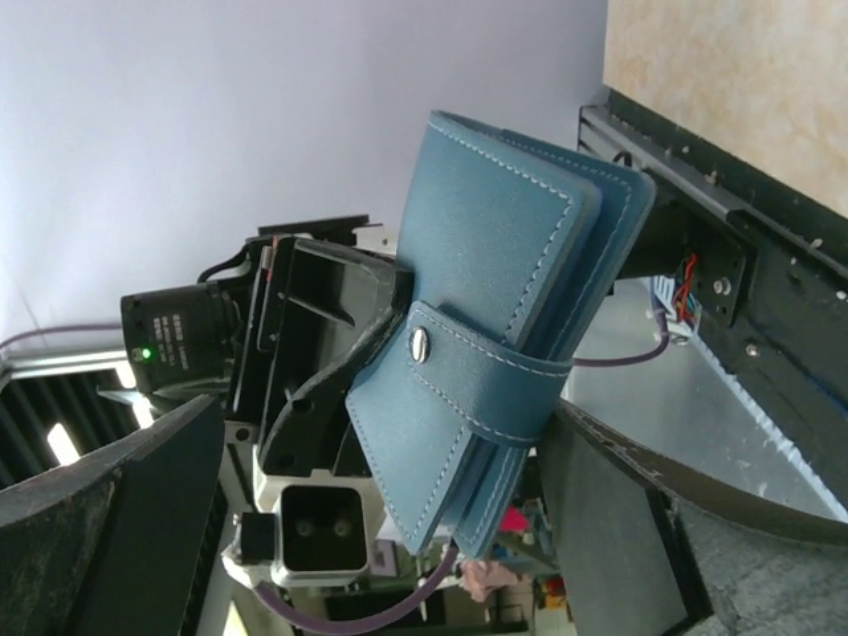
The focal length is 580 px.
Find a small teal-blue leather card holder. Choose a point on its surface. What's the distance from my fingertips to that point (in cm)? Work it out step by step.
Where the fingertips would meet: at (378, 401), depth ≈ 14.9 cm
Small teal-blue leather card holder: at (480, 305), depth ≈ 13.6 cm
Ahead = object depth − fingertip depth = 13.6 − 14.9 = -1.3 cm
Right of the fingertips ≈ 2.4 cm
Down from the fingertips ≈ -2.4 cm
Total distance = √(ahead² + right² + down²) = √((-1.3)² + 2.4² + (-2.4)²) = 3.6 cm
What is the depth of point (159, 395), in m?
0.310
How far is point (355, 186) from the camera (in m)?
0.774
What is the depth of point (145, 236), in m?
0.803
